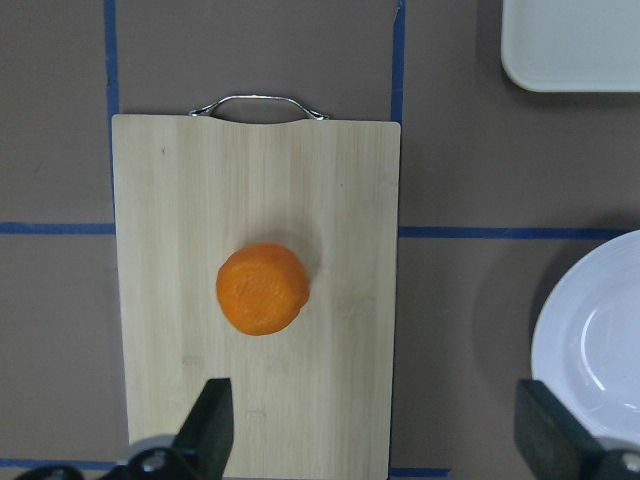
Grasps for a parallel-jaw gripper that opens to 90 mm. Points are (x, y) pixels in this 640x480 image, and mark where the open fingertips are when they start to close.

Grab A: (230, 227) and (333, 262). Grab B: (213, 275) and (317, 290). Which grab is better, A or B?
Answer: B

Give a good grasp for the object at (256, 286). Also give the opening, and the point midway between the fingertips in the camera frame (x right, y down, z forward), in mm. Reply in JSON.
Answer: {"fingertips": [[213, 262], [315, 306]], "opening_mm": 90, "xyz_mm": [-48, 37, 376]}

